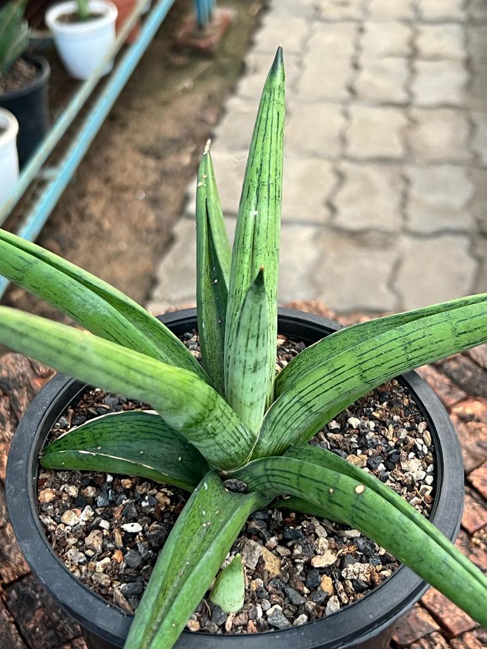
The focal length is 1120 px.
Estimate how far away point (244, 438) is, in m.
0.83
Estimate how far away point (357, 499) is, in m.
0.75
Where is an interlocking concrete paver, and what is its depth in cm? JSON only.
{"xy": [434, 269], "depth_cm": 164.7}
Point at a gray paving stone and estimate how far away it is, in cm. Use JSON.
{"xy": [355, 272], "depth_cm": 165.1}
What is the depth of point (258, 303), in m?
0.75
